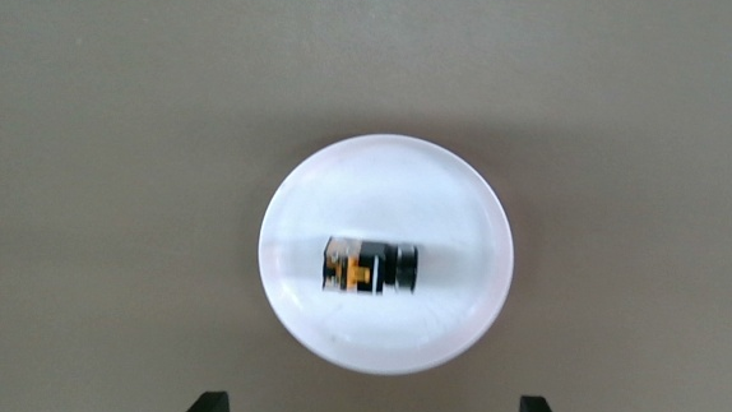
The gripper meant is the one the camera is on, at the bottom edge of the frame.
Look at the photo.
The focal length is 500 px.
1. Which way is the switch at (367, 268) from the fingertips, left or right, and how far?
Left by 1.7 centimeters.
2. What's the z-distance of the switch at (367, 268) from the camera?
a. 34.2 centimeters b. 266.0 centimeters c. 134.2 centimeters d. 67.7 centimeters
a
